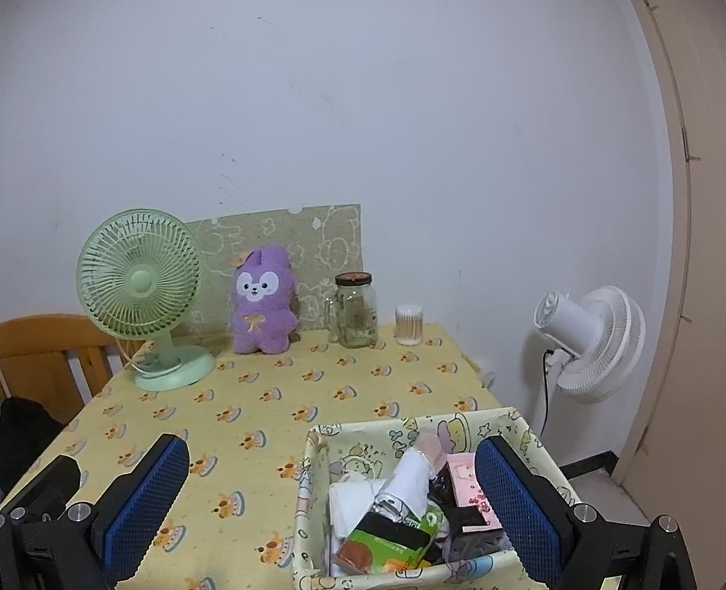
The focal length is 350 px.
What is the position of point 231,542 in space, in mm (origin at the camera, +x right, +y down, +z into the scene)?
(-121, 232, 250)

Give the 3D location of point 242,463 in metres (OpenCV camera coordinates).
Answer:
(-0.145, 0.202, 0.366)

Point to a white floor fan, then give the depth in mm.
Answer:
(593, 341), 664 mm

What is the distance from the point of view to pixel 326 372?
1.950 feet

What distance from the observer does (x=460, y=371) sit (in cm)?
57.6

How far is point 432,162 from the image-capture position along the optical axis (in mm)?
736

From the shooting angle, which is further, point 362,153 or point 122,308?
point 362,153

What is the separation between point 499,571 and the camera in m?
0.146

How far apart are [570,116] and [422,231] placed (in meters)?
0.561

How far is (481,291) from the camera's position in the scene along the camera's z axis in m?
0.824

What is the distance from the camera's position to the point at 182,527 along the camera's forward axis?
0.258m

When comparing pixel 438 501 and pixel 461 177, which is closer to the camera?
pixel 438 501

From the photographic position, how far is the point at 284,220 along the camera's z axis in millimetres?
736

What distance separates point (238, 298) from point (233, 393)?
220 mm

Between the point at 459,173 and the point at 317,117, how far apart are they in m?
0.339

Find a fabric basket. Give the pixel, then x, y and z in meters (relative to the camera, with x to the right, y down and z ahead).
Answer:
(424, 588), at (0.041, 0.167, 0.145)

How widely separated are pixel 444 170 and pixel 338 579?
2.530 feet

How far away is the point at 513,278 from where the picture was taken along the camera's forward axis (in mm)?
826

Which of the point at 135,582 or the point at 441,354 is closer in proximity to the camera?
the point at 135,582
